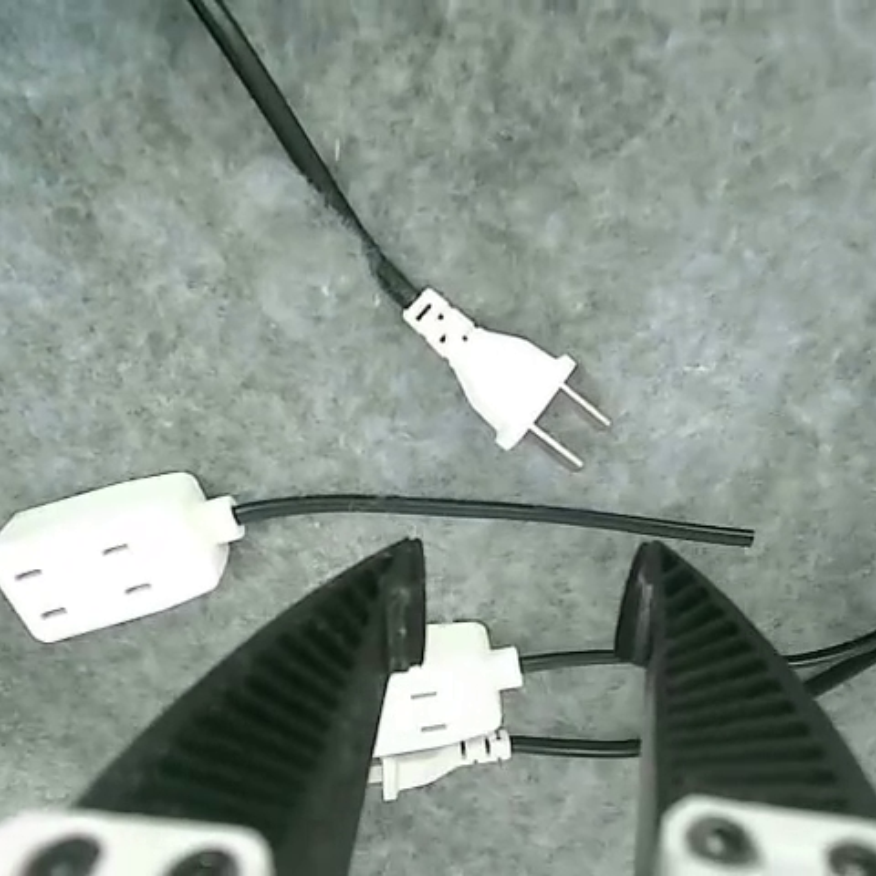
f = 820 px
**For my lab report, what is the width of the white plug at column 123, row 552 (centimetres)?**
3.3 cm

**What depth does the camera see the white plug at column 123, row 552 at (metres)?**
0.194 m

